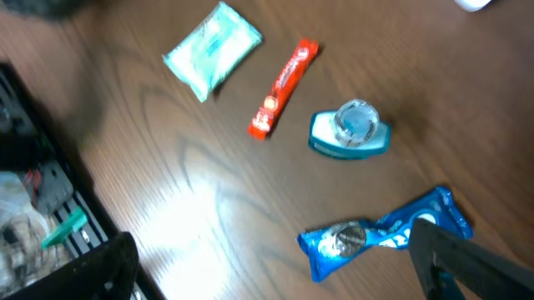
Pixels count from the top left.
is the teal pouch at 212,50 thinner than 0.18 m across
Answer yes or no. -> yes
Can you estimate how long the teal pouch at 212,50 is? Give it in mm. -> That's around 125 mm.
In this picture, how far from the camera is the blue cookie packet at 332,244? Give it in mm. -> The camera is 321 mm from the blue cookie packet at 332,244.
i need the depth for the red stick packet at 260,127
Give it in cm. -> The camera is 37.2 cm from the red stick packet at 260,127.
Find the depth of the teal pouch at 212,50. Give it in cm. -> The depth is 37.9 cm.
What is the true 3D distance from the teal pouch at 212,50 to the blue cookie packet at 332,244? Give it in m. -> That's roughly 0.301 m.
